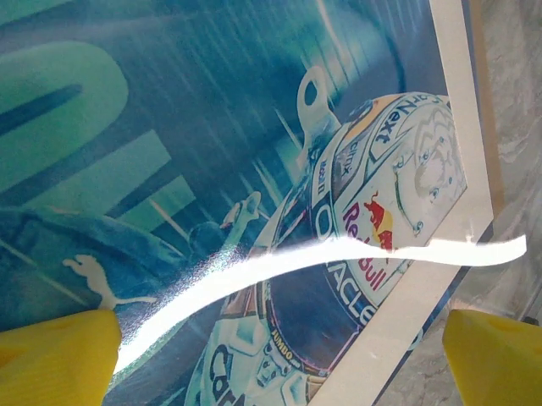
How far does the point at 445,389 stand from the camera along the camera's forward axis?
0.827 ft

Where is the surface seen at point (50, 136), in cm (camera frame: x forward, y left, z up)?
(7.8, 5.3, 1.6)

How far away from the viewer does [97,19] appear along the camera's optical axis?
79 mm

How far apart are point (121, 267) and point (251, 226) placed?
0.04 meters

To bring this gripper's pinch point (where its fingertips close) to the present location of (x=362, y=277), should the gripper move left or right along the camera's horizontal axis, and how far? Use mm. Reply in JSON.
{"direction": "right", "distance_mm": 42}

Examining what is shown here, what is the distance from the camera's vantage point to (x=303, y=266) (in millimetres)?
136

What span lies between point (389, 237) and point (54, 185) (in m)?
0.14

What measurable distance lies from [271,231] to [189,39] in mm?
68

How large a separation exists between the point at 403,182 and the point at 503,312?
0.23 meters

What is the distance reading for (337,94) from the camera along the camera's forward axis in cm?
13.1

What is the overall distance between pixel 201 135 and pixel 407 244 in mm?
132

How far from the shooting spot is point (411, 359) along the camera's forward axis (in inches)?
8.22

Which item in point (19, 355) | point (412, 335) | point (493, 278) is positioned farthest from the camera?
point (493, 278)

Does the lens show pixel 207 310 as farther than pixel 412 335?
No

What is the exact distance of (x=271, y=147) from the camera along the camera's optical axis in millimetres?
116

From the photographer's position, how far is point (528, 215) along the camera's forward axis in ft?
0.98

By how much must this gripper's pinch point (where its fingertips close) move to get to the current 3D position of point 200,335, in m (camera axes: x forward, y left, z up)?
(0.020, 0.027, -0.010)

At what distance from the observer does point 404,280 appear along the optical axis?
18.6cm

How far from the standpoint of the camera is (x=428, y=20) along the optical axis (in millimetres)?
159

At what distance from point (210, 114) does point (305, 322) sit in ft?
0.31

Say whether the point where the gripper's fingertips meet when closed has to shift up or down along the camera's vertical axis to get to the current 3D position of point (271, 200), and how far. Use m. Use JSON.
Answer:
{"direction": "up", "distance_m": 0.036}

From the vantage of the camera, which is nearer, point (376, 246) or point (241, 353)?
point (241, 353)

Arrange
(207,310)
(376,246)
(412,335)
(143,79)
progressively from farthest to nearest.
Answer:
(412,335) > (376,246) > (207,310) > (143,79)

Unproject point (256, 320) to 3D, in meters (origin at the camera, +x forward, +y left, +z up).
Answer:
(0.126, 0.007, -0.045)

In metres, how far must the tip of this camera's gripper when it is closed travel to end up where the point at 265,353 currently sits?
0.05

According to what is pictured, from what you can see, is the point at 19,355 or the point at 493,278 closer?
the point at 19,355

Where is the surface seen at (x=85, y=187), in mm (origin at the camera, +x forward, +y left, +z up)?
(84, 48, 4)
